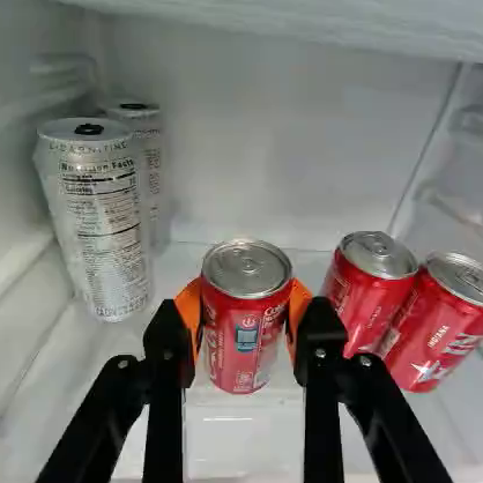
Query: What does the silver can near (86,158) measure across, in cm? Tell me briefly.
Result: Close to 6.0 cm.
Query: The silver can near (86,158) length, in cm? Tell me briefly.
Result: 16.1 cm end to end.
